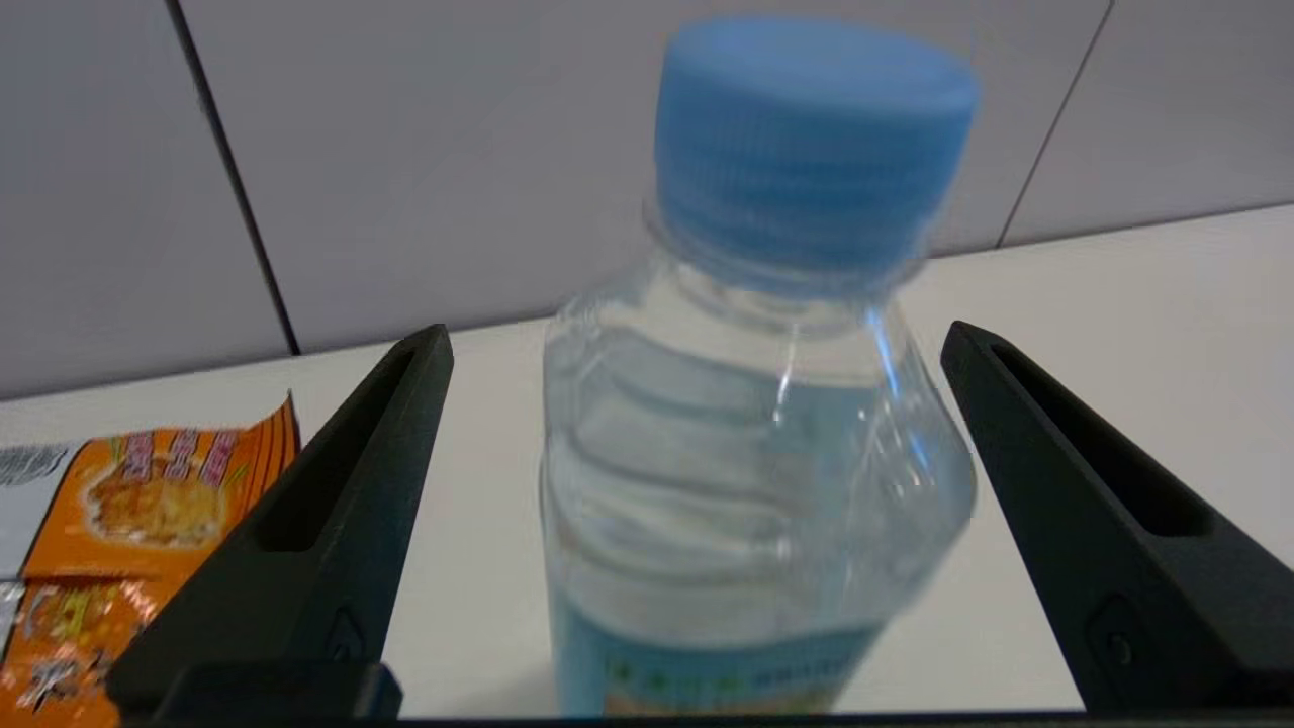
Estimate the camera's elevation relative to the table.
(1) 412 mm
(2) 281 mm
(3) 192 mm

3

